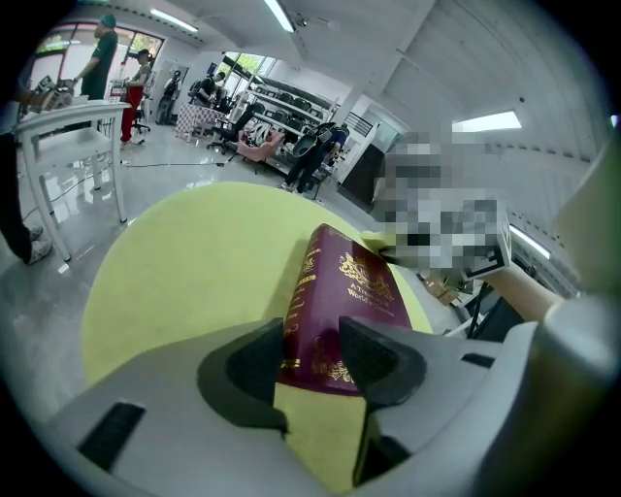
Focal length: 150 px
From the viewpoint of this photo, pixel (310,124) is 2.4 meters away.
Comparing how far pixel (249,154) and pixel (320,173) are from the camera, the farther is pixel (320,173).
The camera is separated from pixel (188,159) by 1.6 meters.
